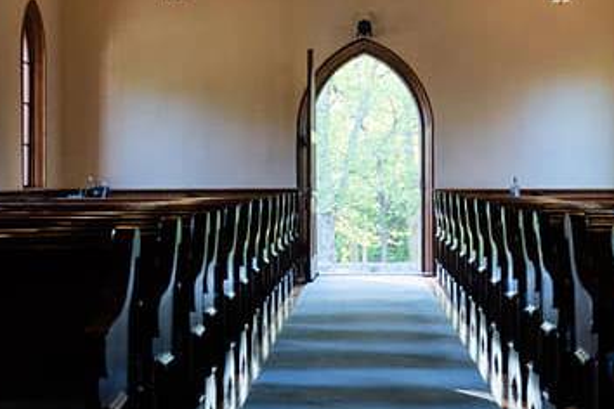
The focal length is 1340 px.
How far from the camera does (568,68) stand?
44.6 ft

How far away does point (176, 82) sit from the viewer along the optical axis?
44.9 feet

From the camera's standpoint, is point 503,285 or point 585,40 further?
point 585,40

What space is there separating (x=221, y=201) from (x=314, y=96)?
5312 mm

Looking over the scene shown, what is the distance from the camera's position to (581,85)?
44.6 ft

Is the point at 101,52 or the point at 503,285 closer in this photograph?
the point at 503,285

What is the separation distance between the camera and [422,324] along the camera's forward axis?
9.10 metres

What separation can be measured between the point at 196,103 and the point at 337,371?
723 cm

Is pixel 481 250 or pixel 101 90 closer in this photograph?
pixel 481 250

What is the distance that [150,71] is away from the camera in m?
13.7

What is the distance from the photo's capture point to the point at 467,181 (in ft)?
45.1

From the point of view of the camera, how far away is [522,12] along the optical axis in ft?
44.7

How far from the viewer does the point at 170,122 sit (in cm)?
1372

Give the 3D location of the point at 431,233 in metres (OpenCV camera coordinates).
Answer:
(1.29, 0.30, 13.92)

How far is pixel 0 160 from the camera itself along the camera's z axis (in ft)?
38.6

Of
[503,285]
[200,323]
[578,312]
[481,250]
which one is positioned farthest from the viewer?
[481,250]

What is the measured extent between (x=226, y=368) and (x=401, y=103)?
28.4 feet

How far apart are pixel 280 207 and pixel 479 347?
2903 mm

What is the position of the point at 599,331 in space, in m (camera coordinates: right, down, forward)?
(0.83, 0.36, 3.77)

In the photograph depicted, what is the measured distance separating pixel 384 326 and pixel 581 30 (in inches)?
228

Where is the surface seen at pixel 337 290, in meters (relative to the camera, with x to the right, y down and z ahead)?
(0.28, 0.78, 12.19)

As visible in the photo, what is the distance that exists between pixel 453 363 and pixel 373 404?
4.71 ft

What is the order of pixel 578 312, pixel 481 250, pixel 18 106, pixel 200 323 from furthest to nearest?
pixel 18 106, pixel 481 250, pixel 200 323, pixel 578 312
